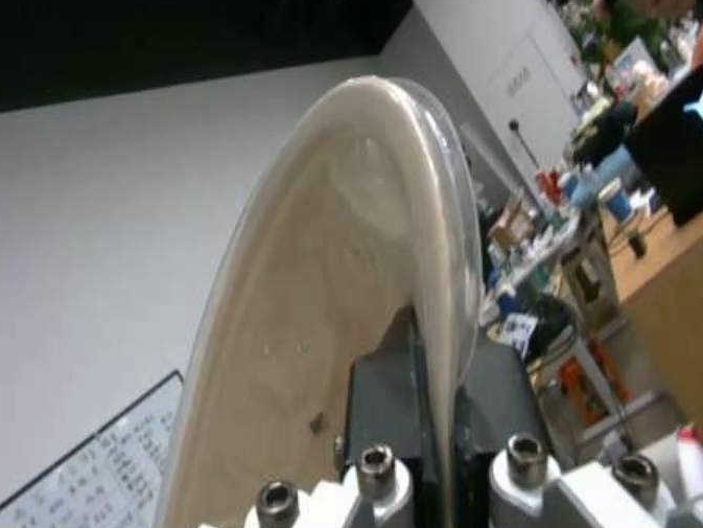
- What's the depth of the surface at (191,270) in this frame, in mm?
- Maybe 3214 mm.
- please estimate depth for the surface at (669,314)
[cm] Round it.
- 123 cm or so.
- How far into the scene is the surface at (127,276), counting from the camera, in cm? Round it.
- Roughly 292 cm from the viewpoint.
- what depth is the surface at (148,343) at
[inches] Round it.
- It's roughly 111 in from the lens.
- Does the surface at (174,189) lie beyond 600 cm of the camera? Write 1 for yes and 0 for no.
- 0
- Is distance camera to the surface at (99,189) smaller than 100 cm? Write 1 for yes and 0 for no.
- 0
